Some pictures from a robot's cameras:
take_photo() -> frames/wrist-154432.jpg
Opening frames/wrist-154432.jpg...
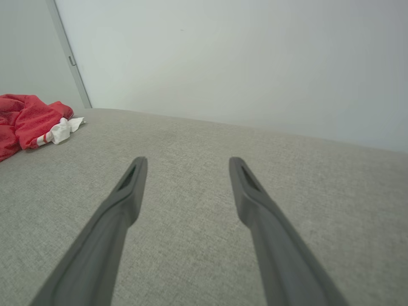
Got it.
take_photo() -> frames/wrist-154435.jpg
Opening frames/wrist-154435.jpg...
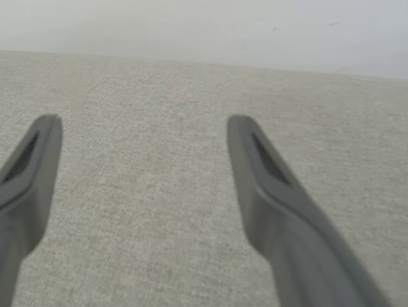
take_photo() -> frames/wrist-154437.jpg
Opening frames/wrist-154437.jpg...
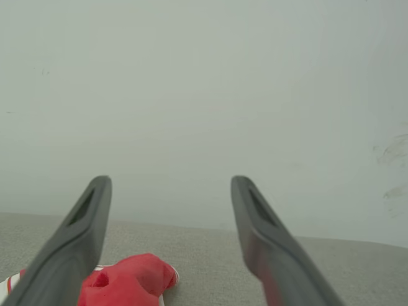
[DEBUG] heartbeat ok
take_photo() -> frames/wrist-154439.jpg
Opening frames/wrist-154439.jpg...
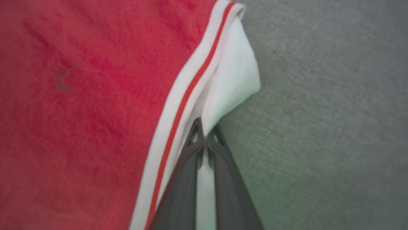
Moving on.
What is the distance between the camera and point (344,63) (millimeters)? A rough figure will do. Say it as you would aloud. Ninety-three millimetres.
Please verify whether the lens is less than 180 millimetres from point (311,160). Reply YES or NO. YES.
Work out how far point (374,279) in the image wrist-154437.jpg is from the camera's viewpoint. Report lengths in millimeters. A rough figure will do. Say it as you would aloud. Four hundred one millimetres.
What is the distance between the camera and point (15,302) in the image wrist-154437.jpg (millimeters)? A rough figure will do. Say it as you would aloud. Fifty-seven millimetres.
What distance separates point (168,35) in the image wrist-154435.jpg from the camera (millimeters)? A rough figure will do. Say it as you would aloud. Five hundred ninety-five millimetres.
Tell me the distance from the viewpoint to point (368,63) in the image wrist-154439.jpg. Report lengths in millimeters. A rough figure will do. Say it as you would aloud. Ninety-four millimetres.
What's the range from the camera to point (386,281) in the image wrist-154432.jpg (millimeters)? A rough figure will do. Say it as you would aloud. One hundred thirty-five millimetres.
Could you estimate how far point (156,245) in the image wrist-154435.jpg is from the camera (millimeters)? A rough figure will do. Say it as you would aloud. Two hundred nineteen millimetres.
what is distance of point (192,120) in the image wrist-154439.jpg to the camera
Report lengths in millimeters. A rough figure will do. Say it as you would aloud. Ninety-five millimetres.
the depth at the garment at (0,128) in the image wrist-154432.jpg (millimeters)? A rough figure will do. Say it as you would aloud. Three hundred three millimetres.
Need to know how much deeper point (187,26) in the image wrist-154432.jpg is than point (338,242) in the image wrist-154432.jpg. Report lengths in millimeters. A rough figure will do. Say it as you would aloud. Three hundred sixty millimetres.
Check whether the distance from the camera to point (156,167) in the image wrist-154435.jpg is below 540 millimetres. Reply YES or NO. YES.
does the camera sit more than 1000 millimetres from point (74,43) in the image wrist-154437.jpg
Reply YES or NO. NO.
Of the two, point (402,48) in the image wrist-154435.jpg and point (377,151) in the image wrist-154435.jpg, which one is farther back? Point (402,48) in the image wrist-154435.jpg.
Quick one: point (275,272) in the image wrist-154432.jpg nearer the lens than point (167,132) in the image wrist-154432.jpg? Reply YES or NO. YES.
